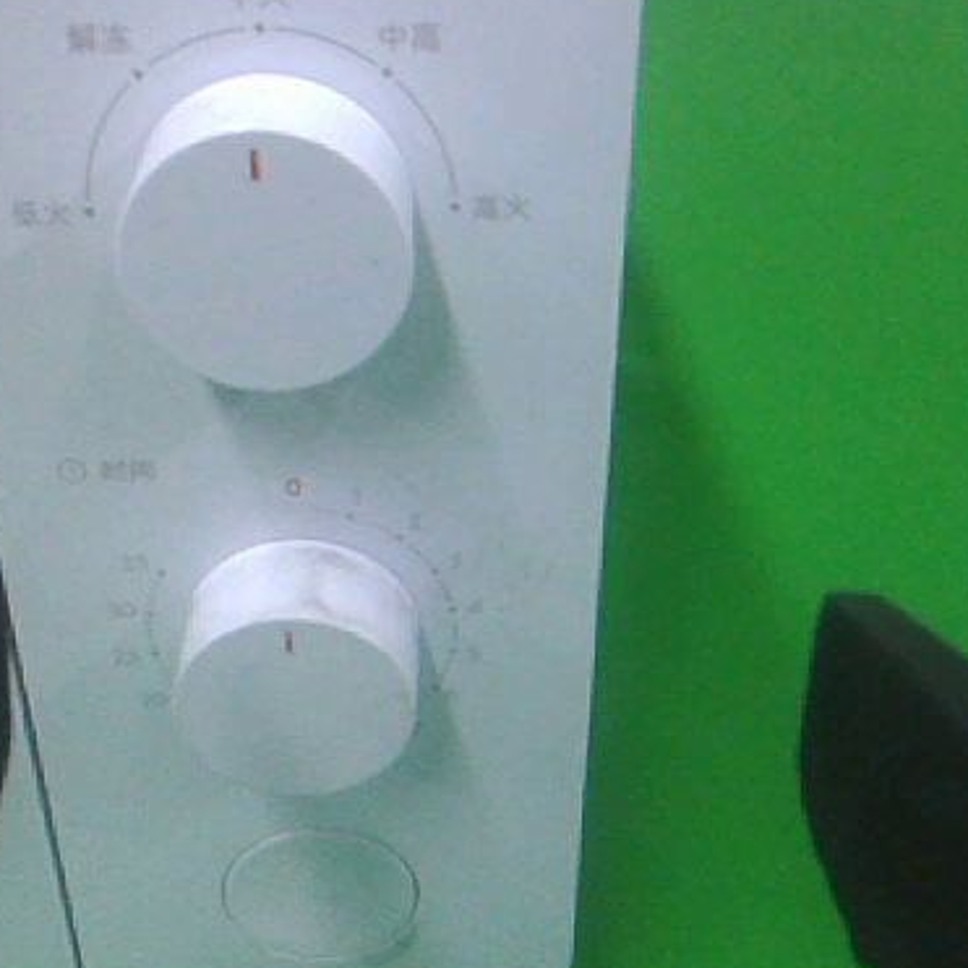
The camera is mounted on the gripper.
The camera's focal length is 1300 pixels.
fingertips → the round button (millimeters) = 138
